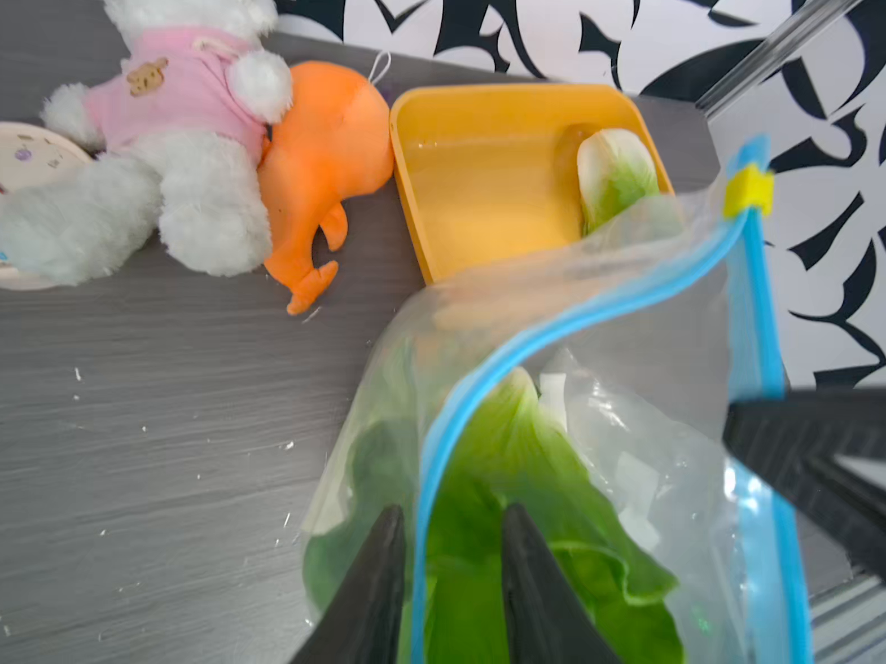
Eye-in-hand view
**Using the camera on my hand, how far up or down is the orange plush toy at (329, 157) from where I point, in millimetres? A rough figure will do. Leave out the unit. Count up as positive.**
51

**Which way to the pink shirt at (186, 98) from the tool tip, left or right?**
left

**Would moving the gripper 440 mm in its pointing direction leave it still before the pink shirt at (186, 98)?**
no

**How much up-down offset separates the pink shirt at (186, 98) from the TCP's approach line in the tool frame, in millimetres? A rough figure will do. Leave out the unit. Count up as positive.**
94

